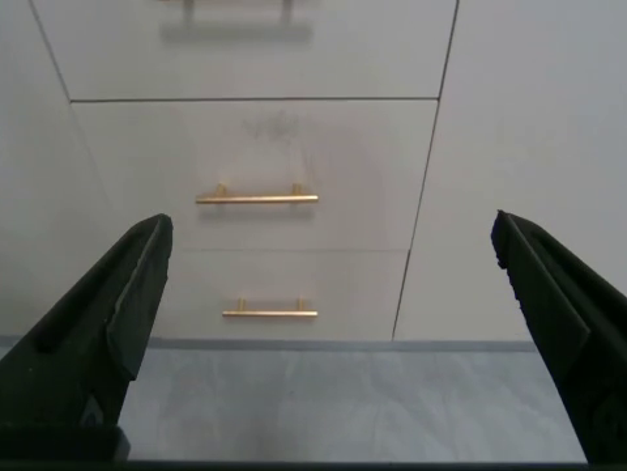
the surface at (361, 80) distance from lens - 43.3 centimeters
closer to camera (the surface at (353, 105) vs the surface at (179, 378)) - The surface at (353, 105)
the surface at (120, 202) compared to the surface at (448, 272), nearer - The surface at (120, 202)
